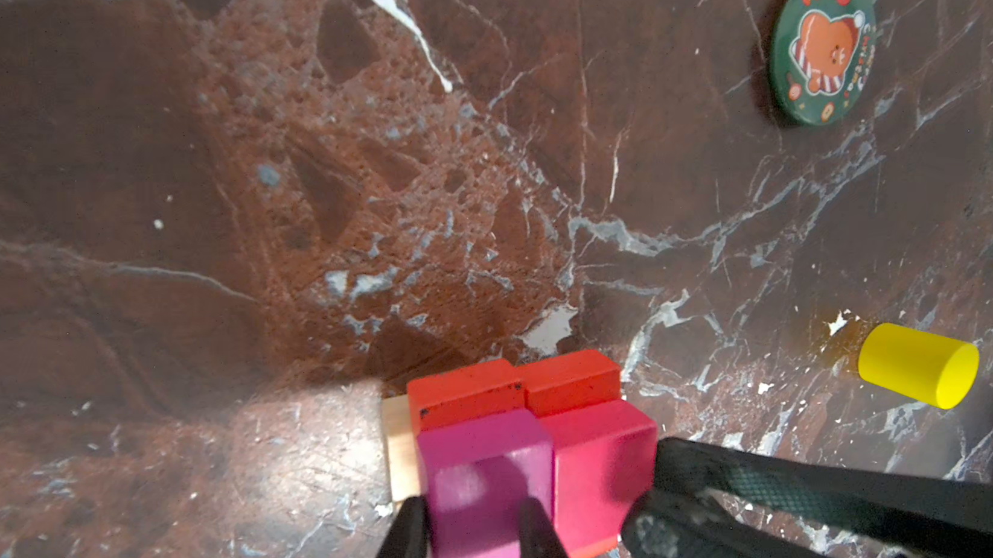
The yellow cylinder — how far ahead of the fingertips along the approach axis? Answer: Moving straight along its axis, the tool tip reaches the level of the yellow cylinder after 8.9 centimeters.
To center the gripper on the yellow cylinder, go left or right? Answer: Aligning the TCP with the yellow cylinder requires a shift to the right.
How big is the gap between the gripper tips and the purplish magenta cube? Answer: The straight-line distance between the gripper tips and the purplish magenta cube is 1.6 centimeters.
